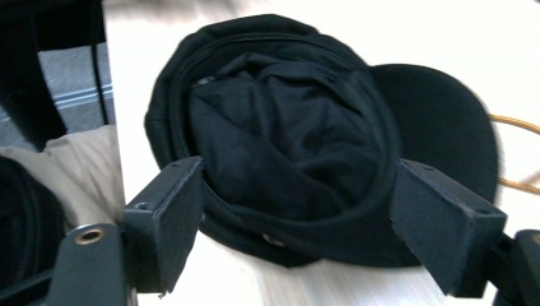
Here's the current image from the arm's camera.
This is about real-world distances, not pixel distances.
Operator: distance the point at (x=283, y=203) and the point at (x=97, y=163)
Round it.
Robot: 29cm.
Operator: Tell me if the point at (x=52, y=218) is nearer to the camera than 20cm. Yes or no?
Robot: No.
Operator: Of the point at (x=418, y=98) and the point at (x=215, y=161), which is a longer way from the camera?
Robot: The point at (x=418, y=98).
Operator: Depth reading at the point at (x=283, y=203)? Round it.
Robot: 20cm.
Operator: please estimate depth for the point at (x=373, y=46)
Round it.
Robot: 34cm.
